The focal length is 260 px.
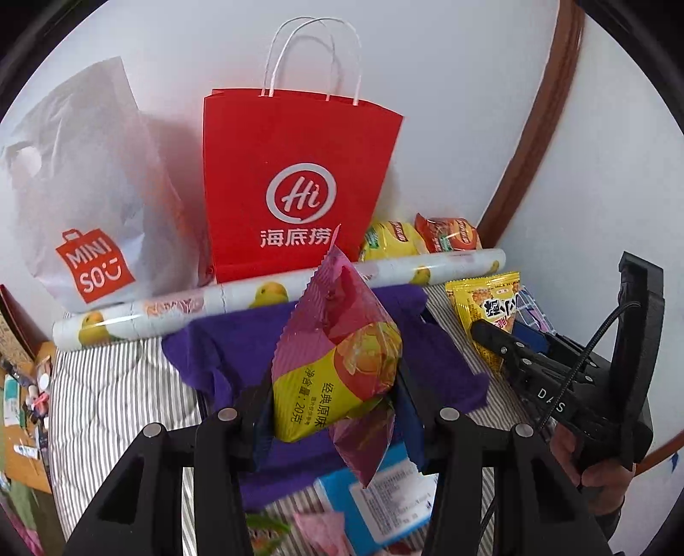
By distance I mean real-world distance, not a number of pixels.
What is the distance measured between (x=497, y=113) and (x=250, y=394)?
0.667 metres

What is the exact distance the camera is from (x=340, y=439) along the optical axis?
109 mm

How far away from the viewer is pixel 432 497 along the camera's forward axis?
0.178 metres

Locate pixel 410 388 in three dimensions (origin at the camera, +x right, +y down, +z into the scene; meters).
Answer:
(0.026, 0.032, 0.087)

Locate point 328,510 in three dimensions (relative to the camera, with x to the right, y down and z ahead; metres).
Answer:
(-0.007, 0.185, 0.173)

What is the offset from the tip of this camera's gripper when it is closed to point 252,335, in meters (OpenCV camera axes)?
(-0.105, 0.013, 0.183)

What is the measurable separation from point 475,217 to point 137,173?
2.478 feet

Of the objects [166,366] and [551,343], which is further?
[166,366]

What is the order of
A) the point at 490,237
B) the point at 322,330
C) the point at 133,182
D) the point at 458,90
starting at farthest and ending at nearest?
the point at 490,237, the point at 458,90, the point at 133,182, the point at 322,330

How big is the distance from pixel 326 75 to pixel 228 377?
0.422 m

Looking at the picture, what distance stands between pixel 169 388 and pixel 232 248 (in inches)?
7.71

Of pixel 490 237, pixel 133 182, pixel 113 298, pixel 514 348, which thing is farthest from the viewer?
pixel 490 237

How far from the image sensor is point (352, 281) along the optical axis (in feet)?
0.361

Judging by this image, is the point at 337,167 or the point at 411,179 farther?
the point at 411,179

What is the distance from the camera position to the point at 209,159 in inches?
8.52

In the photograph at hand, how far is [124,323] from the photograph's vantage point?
24.1 centimetres

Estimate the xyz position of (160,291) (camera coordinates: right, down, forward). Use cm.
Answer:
(-22.3, -0.8, 27.8)

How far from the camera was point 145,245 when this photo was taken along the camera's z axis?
22.6 centimetres

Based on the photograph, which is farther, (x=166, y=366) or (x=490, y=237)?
(x=490, y=237)

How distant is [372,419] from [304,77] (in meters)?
0.400

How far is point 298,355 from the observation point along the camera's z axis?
0.095 m

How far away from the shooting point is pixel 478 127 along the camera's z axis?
41.5 cm

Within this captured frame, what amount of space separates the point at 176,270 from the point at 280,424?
0.290 meters

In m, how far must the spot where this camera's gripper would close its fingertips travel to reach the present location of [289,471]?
0.164

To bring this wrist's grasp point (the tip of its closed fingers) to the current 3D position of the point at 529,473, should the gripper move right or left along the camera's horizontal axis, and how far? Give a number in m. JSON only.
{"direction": "right", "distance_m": 0.052}

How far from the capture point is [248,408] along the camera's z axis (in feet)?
0.255

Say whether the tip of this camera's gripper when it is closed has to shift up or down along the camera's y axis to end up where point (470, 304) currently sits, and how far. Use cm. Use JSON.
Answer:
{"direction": "up", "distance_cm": 2.9}
